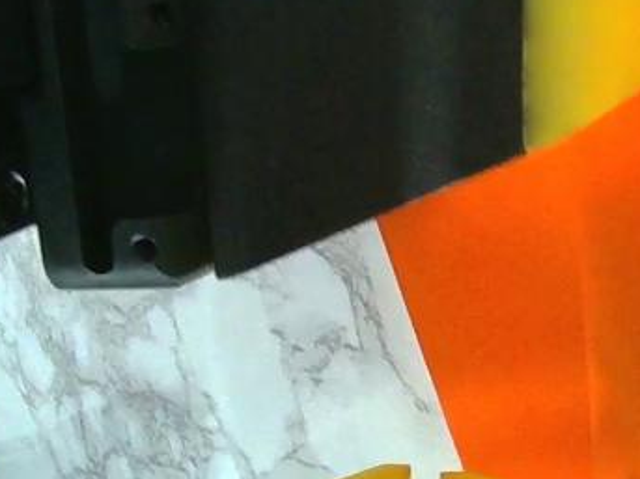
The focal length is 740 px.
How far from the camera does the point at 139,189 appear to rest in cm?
8.3

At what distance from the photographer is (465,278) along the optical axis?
13.3cm

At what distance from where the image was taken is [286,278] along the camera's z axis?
7.08 inches

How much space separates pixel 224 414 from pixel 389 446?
0.07 m

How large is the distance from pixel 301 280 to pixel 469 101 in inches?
4.32

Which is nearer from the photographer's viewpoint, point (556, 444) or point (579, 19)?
point (579, 19)

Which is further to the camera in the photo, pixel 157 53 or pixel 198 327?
pixel 198 327

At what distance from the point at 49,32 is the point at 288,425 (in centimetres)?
12.7

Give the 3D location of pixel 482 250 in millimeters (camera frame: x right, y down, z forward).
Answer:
(29, 2, 129)

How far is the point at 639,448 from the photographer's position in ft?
0.36

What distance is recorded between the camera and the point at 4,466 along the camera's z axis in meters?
0.36

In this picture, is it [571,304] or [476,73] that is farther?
[571,304]

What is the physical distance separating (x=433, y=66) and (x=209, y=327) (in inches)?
5.98

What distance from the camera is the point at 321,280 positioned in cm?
16.9

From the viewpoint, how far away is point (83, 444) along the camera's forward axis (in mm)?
287

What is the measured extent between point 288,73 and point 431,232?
0.242ft

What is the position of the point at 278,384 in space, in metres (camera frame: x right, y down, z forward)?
(-0.010, 0.036, 0.186)

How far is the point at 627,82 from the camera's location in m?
0.07

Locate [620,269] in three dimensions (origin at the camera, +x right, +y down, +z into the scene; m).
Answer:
(0.047, 0.005, 0.109)

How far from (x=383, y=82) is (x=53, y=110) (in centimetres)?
3.5

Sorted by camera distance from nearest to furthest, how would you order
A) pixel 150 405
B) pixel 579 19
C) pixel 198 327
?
pixel 579 19, pixel 198 327, pixel 150 405

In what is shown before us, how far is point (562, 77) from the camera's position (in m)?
0.07

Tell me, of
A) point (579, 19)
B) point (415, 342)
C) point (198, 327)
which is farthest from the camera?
point (198, 327)
